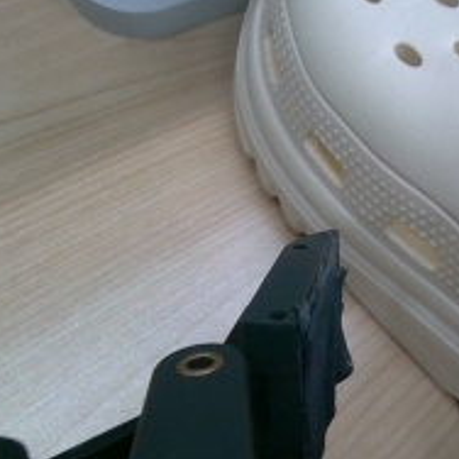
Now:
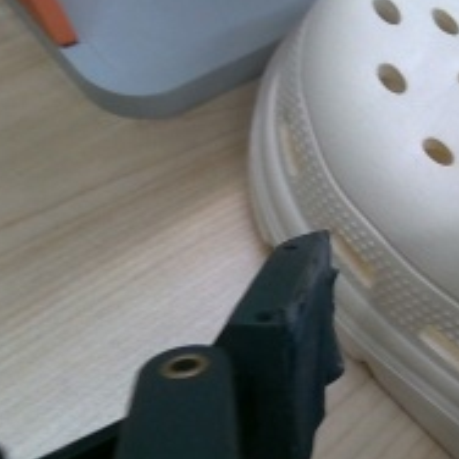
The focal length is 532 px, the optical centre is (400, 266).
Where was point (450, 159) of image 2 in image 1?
[419, 62]
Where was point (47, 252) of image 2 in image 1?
[37, 150]
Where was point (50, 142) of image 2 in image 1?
[43, 52]
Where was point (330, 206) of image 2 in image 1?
[307, 107]
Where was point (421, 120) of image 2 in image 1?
[394, 27]
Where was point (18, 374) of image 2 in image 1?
[5, 257]
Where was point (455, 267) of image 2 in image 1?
[419, 158]
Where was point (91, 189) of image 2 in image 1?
[82, 97]
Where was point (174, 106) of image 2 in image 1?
[165, 27]
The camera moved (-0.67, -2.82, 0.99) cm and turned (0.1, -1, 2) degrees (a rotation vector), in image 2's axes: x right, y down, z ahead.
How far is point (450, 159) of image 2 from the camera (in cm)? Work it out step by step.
Same point in image 1: (419, 62)
Lens distortion: small
Without the rotation = (419, 62) rotated by (-0.1, 1, -2) degrees = (421, 62)
Disparity in y = 62 − 159 = -97 px
Pixels from centre = 62 − 266 = -204 px
Depth = (focal length × move down − pixels from centre × move ahead) / disparity = (532 × (-2.82) − (-204) × 0.99) / (-97) = (-1500.24 − (-201.96)) / (-97) = -1298.28 / (-97) = 13.4 cm
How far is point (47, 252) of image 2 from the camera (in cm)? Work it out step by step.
Same point in image 1: (37, 150)
Lens distortion: small
Without the rotation = (37, 150) rotated by (-0.1, 1, -2) degrees = (47, 165)
Disparity in y = 165 − 252 = -87 px
Pixels from centre = 165 − 266 = -101 px
Depth = (focal length × move down − pixels from centre × move ahead) / disparity = (532 × (-2.82) − (-101) × 0.99) / (-87) = (-1500.24 − (-99.99)) / (-87) = -1400.25 / (-87) = 16.1 cm
